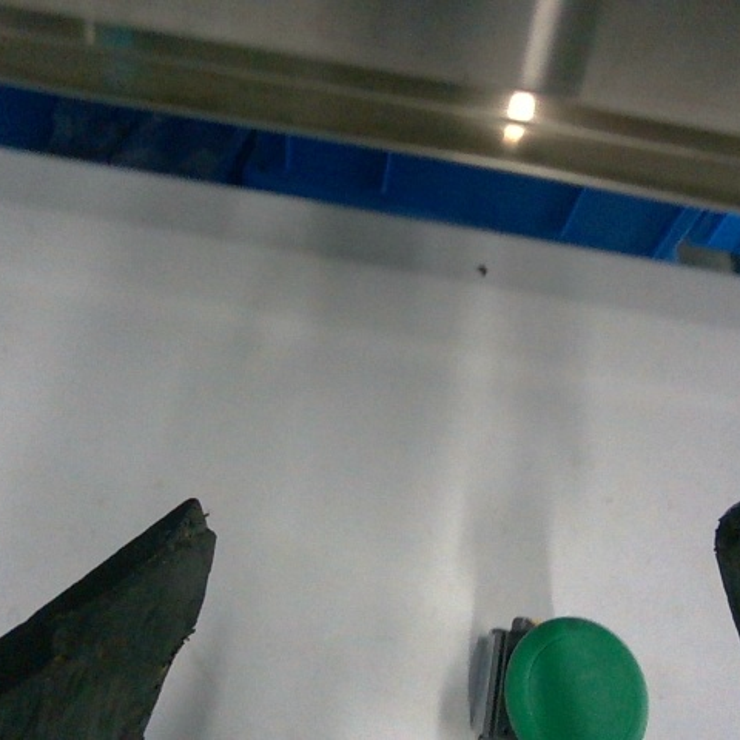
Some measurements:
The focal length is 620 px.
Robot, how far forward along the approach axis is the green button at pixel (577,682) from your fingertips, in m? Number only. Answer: 0.024
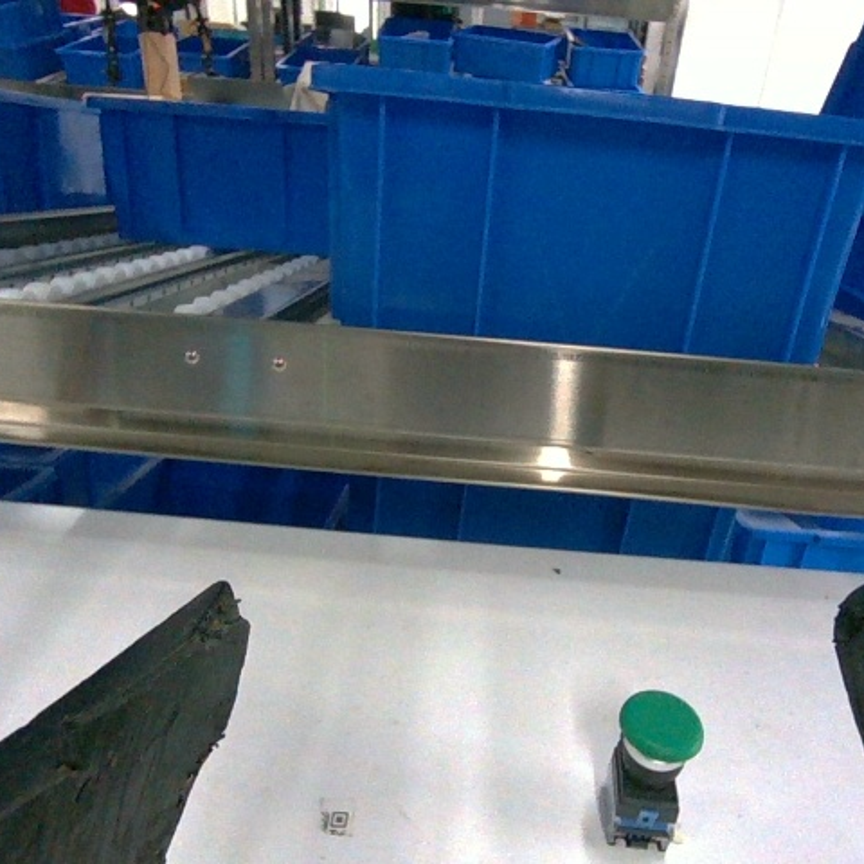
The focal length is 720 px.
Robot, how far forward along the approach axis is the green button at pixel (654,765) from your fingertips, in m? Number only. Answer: 0.128
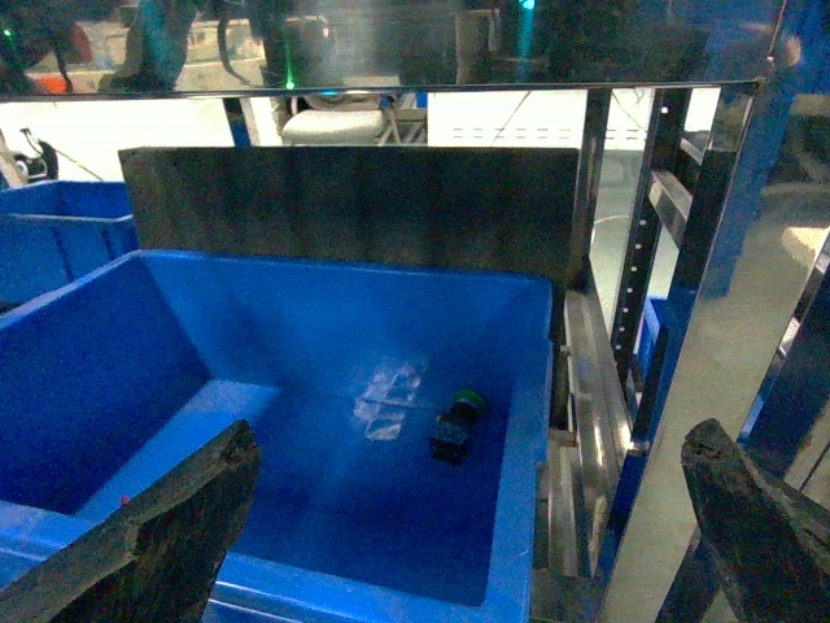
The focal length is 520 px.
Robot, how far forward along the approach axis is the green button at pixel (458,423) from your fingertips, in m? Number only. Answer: 0.325
